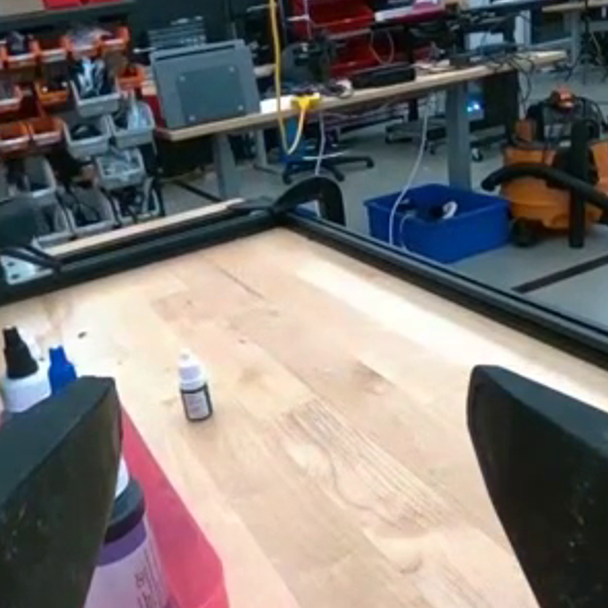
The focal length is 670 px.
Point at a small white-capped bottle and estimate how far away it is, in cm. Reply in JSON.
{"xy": [196, 398], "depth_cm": 43.5}
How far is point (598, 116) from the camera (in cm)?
257.6
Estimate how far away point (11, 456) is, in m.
0.071
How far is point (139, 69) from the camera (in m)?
2.246
